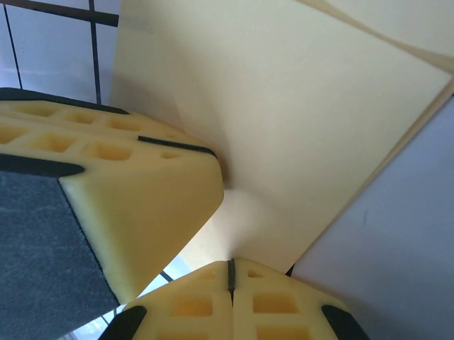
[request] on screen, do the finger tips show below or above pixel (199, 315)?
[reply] Above
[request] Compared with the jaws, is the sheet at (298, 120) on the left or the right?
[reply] Right
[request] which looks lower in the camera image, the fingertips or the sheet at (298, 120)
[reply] The fingertips
